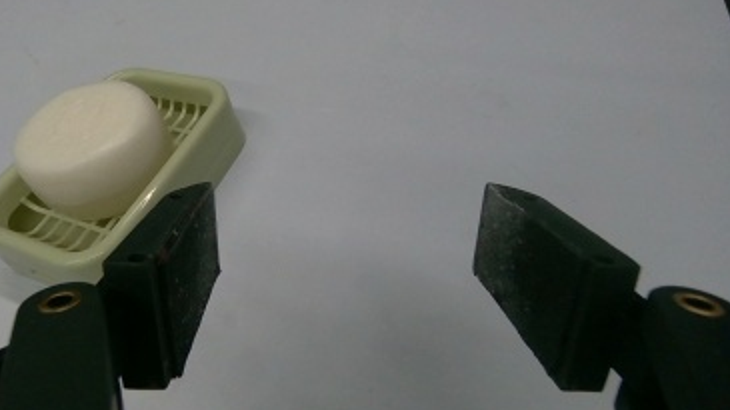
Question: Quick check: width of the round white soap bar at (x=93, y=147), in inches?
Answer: Approximately 2.5 in

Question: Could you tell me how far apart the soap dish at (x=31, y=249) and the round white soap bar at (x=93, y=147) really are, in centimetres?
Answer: Approximately 4.8 cm

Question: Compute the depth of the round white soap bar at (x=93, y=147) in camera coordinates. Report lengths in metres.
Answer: Approximately 0.183 m

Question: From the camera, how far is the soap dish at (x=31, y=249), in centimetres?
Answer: Approximately 17.6 cm

